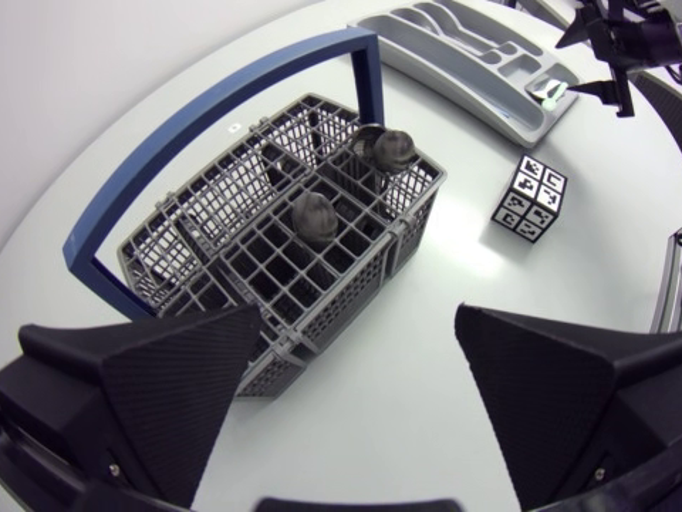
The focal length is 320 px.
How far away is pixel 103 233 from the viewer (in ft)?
0.358

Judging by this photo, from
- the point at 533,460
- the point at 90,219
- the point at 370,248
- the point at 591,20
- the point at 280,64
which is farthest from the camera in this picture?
the point at 591,20

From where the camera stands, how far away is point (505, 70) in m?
0.402

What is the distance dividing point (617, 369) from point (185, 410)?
8.6cm

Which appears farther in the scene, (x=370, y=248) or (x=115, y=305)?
(x=370, y=248)

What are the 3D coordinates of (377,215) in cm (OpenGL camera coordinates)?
(2.4, 2.7, -21.0)

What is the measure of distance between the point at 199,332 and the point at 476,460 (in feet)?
0.913

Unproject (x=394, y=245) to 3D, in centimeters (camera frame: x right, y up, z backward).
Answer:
(3.8, 0.7, -22.7)

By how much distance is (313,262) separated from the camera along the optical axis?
191mm

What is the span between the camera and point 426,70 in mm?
385

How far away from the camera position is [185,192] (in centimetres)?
22.4

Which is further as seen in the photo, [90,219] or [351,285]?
[351,285]

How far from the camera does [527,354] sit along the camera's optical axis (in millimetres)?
65

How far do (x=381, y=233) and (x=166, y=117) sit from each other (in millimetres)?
460

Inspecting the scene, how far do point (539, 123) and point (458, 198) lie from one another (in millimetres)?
194

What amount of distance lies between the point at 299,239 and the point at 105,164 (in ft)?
1.480

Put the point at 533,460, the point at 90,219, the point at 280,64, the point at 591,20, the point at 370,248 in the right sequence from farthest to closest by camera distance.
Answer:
the point at 591,20 > the point at 370,248 > the point at 280,64 > the point at 90,219 > the point at 533,460

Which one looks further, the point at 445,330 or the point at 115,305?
the point at 445,330

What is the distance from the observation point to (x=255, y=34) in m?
0.549

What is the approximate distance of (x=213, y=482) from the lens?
0.234 meters

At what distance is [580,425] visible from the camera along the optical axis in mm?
43

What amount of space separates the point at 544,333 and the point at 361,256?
136 millimetres

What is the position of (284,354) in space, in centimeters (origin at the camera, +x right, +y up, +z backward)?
(-3.2, -5.6, -17.6)
